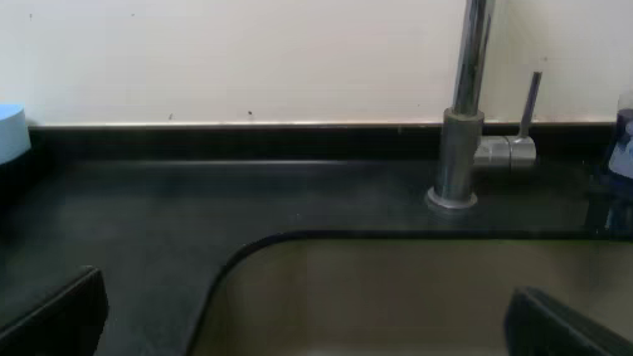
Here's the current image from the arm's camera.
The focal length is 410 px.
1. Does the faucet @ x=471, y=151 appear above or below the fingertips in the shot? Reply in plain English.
In the shot, the faucet @ x=471, y=151 is above the fingertips.
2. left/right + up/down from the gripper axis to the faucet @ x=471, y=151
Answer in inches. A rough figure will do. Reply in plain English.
In gripper coordinates, pointing the fingers straight at the faucet @ x=471, y=151 calls for a shift of 6 in to the right and 4 in down.
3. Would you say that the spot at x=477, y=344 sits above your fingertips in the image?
No.
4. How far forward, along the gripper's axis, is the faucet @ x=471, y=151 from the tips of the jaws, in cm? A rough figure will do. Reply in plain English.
Moving straight along its axis, the tool tip reaches the level of the faucet @ x=471, y=151 after 29 cm.
